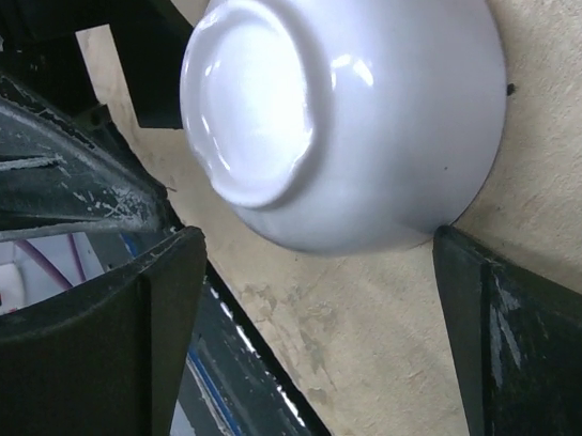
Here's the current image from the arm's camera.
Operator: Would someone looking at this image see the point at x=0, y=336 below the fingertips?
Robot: Yes.
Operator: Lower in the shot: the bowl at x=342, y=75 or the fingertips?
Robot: The fingertips.
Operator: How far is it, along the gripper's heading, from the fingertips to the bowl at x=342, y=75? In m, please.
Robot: Approximately 0.010 m.
